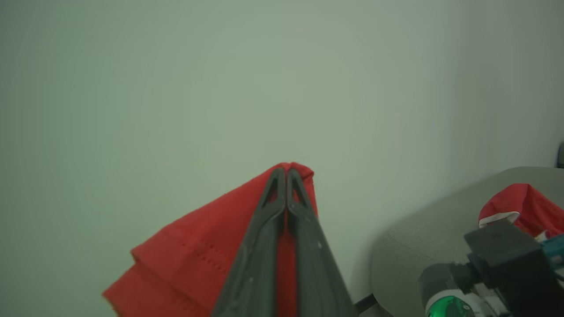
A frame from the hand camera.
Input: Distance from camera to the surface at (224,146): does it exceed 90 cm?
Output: No.
